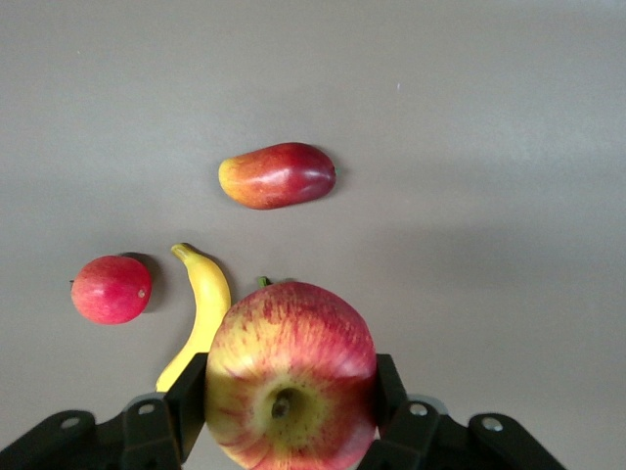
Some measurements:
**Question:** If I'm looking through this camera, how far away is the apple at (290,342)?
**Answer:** It's roughly 130 mm from the lens.

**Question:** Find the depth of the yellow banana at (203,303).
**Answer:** 426 mm.

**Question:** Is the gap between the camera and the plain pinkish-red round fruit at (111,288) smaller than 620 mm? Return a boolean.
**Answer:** true

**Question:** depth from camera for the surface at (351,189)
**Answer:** Close to 426 mm.

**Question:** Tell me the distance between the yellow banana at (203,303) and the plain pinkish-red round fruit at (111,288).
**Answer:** It comes to 96 mm.

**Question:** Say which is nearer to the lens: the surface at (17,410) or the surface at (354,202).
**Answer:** Looks like the surface at (354,202).

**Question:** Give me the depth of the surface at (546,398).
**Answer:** Looks like 465 mm.

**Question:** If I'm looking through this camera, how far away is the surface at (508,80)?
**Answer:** It's about 395 mm away.

